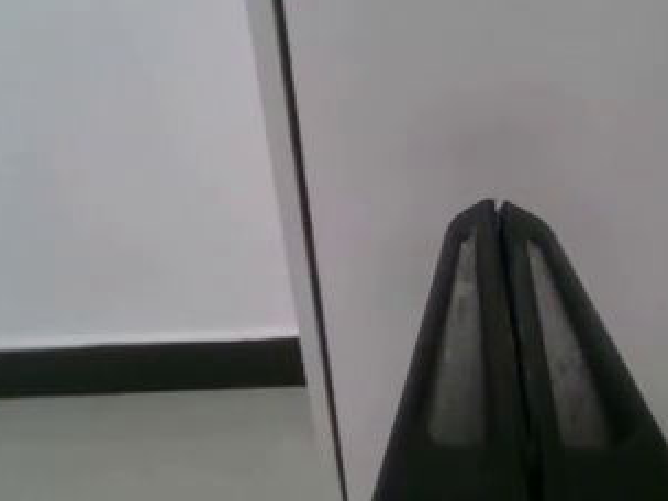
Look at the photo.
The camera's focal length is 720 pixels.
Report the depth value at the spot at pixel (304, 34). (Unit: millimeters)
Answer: 257 mm.
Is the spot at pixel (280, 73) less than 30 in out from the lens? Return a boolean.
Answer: True
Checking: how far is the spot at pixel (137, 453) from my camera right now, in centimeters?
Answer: 79.5 cm.
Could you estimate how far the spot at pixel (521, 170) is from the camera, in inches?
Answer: 11.6 in.
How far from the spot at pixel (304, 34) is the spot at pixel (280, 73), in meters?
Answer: 0.017 m.
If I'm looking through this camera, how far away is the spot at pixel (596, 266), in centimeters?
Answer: 32.9 cm.
